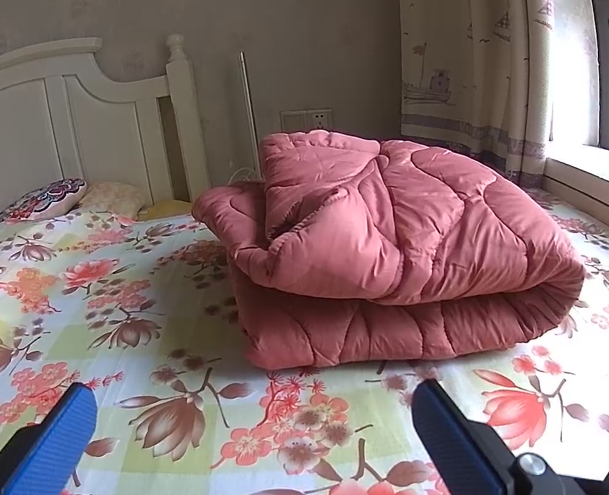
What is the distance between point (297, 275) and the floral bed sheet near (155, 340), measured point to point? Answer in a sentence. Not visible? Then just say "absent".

The vector from point (297, 275) to the floral bed sheet near (155, 340) has a length of 17cm.

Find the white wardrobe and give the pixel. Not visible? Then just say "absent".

absent

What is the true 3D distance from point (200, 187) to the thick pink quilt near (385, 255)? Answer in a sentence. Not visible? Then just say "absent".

In the real scene, point (200, 187) and the thick pink quilt near (385, 255) are separated by 110cm, point to point.

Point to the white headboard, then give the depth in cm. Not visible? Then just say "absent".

(40, 143), 108cm

